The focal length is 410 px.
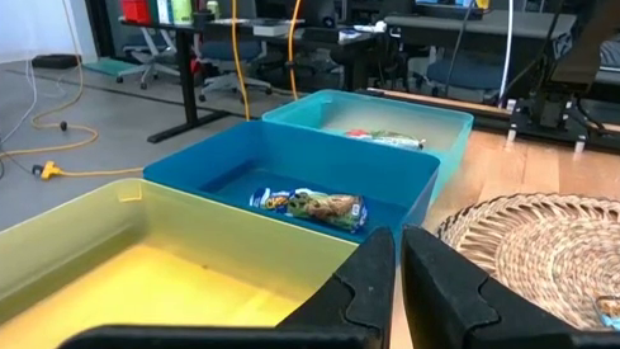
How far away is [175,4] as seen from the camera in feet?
8.016

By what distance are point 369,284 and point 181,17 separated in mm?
2681

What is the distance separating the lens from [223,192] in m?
0.508

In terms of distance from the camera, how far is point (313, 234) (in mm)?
310

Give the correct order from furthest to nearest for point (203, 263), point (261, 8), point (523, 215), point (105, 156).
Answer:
point (261, 8) > point (105, 156) > point (523, 215) > point (203, 263)

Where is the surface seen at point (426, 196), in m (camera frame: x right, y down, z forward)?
(0.117, 0.022, 0.402)

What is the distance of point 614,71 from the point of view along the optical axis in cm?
84.7

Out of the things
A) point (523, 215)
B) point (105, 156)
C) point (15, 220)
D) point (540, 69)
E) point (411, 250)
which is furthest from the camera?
point (105, 156)

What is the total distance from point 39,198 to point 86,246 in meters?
2.225

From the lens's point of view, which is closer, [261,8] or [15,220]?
[15,220]

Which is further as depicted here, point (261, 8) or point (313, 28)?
point (261, 8)

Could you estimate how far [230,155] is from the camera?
0.521 meters

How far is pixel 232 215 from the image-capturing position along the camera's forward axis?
0.345 meters

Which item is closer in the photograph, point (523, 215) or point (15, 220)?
point (523, 215)

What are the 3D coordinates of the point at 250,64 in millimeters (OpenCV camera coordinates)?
(-507, -958, 3624)

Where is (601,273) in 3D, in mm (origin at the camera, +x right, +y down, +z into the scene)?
(270, 92, 353)

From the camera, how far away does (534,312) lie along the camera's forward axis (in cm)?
5.7

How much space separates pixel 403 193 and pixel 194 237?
0.234 meters

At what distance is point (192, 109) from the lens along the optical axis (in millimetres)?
3175

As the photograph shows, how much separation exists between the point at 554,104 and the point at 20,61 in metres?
5.269

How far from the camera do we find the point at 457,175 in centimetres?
55.0

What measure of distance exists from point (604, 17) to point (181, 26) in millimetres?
2268

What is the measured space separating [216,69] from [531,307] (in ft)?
13.095
